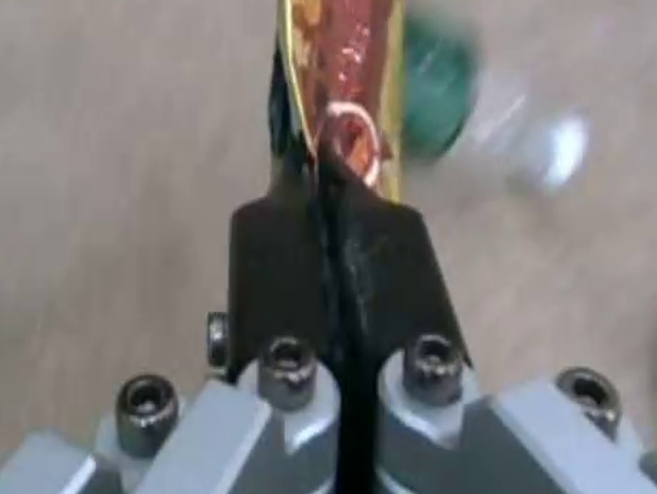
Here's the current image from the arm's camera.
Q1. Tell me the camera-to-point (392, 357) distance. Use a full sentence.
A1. From the viewpoint of this photo, point (392, 357) is 100 mm away.

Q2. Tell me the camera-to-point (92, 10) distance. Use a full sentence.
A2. From the viewpoint of this photo, point (92, 10) is 408 mm away.

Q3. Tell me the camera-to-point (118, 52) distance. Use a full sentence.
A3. From the viewpoint of this photo, point (118, 52) is 407 mm away.

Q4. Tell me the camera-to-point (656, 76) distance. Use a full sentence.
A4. From the viewpoint of this photo, point (656, 76) is 638 mm away.

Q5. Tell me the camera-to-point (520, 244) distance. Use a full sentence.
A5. From the viewpoint of this photo, point (520, 244) is 495 mm away.

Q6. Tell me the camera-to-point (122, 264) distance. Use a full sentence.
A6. From the viewpoint of this photo, point (122, 264) is 365 mm away.

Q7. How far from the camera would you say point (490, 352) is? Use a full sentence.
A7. The z-distance from the camera to point (490, 352) is 450 mm.

